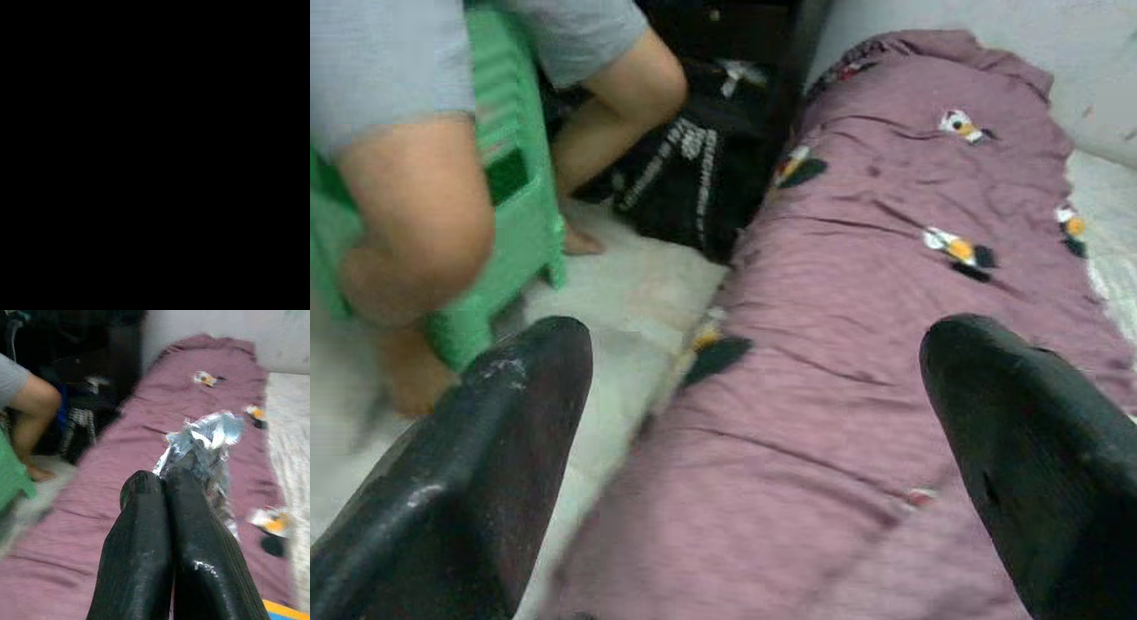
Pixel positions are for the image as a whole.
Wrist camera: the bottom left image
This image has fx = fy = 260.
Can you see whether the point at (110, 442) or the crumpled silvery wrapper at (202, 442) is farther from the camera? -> the point at (110, 442)
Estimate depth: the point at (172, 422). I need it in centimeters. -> 80.6 cm
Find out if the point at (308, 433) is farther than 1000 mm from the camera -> no
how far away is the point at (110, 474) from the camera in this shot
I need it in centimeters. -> 61.6 cm
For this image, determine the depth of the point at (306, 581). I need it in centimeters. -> 43.6 cm
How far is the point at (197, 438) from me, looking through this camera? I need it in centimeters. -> 10.8 cm
